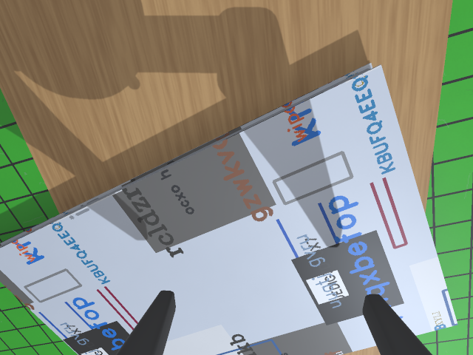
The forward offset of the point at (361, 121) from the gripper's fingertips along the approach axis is 2 cm.
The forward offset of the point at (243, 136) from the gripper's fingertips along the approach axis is 2 cm.
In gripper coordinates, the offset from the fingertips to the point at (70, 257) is 11 cm left, 0 cm up and 3 cm forward.
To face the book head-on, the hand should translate 1 cm left and 2 cm up.
